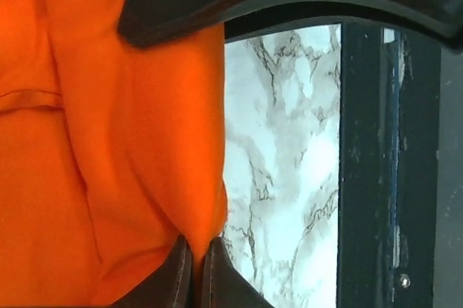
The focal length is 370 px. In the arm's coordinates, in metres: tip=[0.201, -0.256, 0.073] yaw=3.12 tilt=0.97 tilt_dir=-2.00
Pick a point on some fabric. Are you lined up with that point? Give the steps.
Fabric: at (56, 157)
Spot straight below the gripper: (157, 233)
Offset right in the picture ≈ -0.050 m
Offset up in the picture ≈ 0.037 m
Picture right, in the arm's axes = (cos(yaw), sin(yaw)) = (cos(3.12), sin(3.12)) = (-1.000, 0.022)
Picture up, in the arm's axes = (-sin(yaw), cos(yaw)) = (-0.022, -1.000)
Move = offset right * picture right + offset up * picture up = -0.050 * (-1.000, 0.022) + 0.037 * (-0.022, -1.000) = (0.049, -0.038) m
New position = tip + move = (0.201, -0.256) + (0.049, -0.038) = (0.250, -0.294) m
Distance to move = sqrt(0.049^2 + (-0.038)^2) = 0.062 m
Lined up (within 0.02 m)? 0.062 >= 0.02, so no
